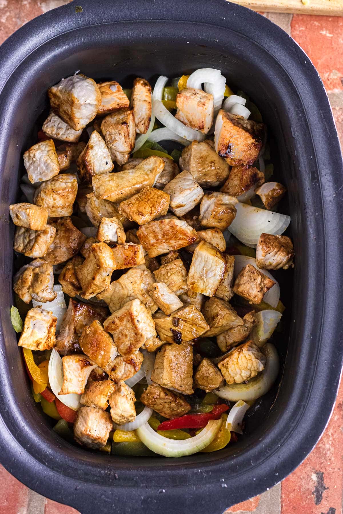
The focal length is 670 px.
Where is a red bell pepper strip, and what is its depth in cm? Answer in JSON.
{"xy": [194, 419], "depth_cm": 51.9}
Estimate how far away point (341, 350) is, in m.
0.465
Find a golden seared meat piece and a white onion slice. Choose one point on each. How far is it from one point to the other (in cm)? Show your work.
Golden seared meat piece: at (75, 100), depth ≈ 51.0 cm
White onion slice: at (178, 444), depth ≈ 50.8 cm
Offset across the image ≈ 27.1 cm
Depth offset = 51.0 - 50.8 = 0.2 cm
Distance = sqrt(offset across the image^2 + depth offset^2) = sqrt(27.1^2 + 0.2^2) = 27.1 cm
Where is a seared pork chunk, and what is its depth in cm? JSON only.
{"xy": [127, 180], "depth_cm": 52.1}
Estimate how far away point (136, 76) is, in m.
0.552
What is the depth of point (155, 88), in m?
0.551
